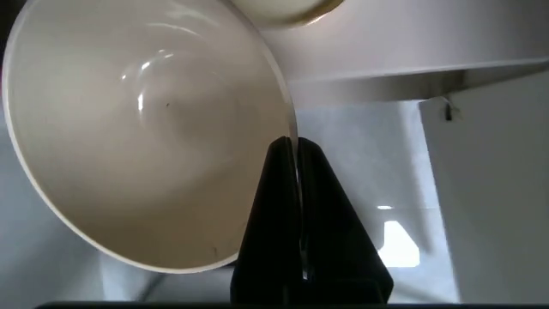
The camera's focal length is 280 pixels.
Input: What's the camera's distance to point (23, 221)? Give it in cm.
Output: 60.5 cm
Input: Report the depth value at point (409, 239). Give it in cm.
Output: 70.7 cm
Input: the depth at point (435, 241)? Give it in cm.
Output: 69.7 cm
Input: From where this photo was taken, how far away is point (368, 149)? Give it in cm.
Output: 67.3 cm
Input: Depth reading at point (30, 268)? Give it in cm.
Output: 61.9 cm
